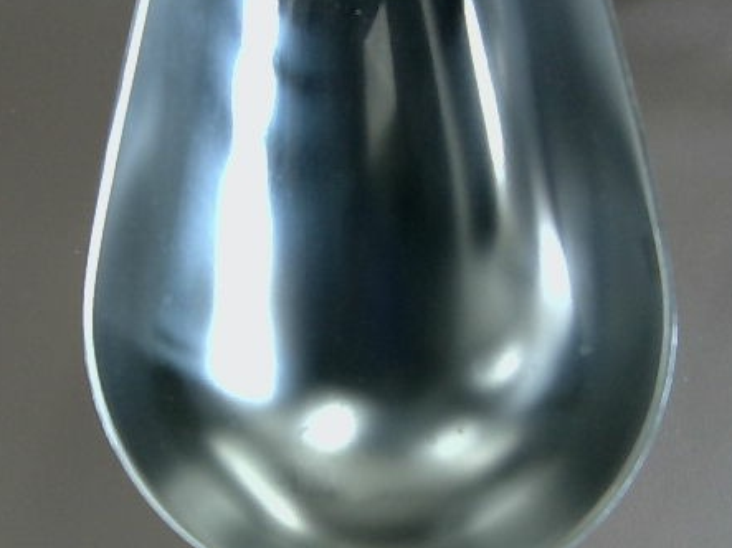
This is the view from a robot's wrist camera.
> Is the spot at pixel column 33, row 545 nearer to the point the photo was taken from than the spot at pixel column 400, row 238? Write 1 for yes and 0 for no.
0
> distance camera the spot at pixel column 572, row 266
(in centimetres)
I'd estimate 14.5 centimeters.
> Estimate how far the spot at pixel column 114, row 377 lies from the spot at pixel column 33, row 545 in the physical scene. (in centimetres)
Around 25.4 centimeters.
